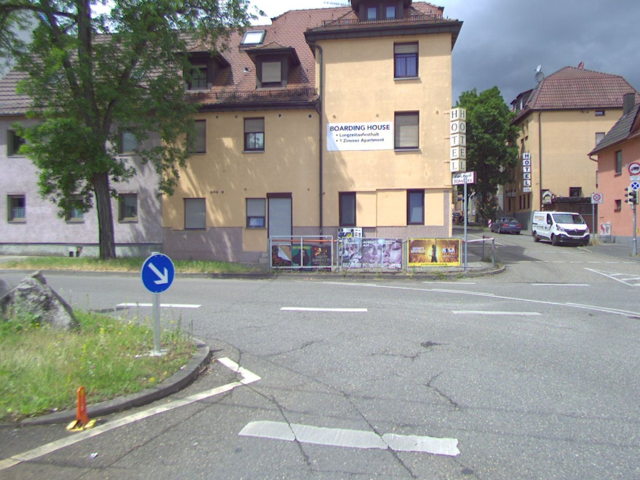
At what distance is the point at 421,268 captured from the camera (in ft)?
45.5

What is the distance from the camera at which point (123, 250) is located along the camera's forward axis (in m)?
18.6

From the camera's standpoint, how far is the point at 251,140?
17895 millimetres

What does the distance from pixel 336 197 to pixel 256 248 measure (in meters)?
3.68

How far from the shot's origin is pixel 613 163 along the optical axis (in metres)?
27.1

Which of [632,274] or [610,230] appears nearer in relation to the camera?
[632,274]

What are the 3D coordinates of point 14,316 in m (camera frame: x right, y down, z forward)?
(-3.67, 0.88, 5.60)

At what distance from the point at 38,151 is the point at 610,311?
14.8 meters

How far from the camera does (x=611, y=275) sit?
1347 cm

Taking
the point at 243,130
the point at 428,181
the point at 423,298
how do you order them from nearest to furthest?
1. the point at 423,298
2. the point at 428,181
3. the point at 243,130

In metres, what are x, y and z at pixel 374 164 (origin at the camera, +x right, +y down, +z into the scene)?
(2.07, -2.74, 16.88)

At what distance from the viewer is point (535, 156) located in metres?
39.7

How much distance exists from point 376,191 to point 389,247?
3814mm

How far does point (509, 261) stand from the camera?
1750 cm

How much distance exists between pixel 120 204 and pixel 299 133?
25.7 ft

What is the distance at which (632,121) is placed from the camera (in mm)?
25683

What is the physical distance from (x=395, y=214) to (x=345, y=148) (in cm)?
306

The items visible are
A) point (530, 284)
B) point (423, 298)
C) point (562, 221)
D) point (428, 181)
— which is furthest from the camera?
point (562, 221)

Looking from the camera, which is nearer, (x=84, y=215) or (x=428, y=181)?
(x=428, y=181)

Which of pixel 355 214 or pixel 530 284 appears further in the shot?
pixel 355 214

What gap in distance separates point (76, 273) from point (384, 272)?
29.9ft

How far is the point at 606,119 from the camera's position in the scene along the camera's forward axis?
38.8m

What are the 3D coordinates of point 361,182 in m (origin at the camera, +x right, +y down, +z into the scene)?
(1.57, -2.09, 16.96)
